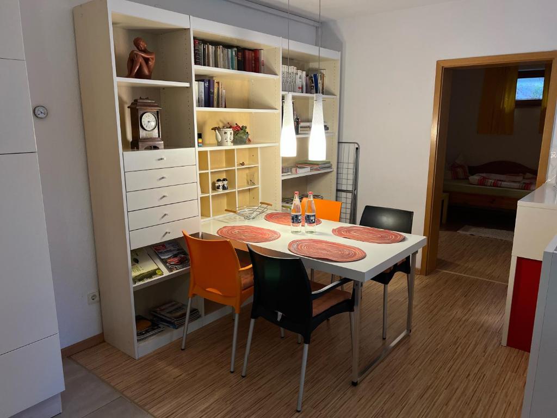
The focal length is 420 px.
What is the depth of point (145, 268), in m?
2.96
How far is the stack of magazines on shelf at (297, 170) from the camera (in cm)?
418.8
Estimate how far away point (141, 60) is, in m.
2.73
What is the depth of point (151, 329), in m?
3.03
